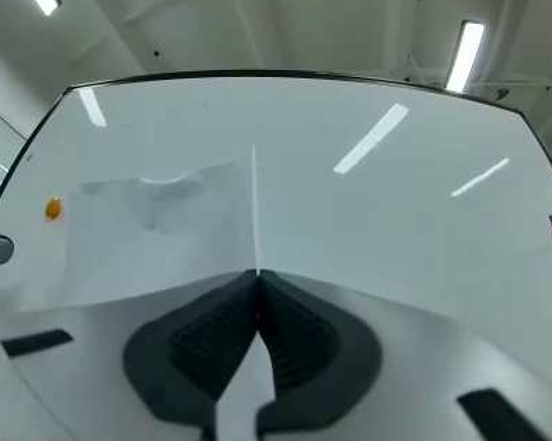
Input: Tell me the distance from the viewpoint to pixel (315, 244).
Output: 0.23 m
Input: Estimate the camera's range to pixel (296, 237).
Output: 0.23 m
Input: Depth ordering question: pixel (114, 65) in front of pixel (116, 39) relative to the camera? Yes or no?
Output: no
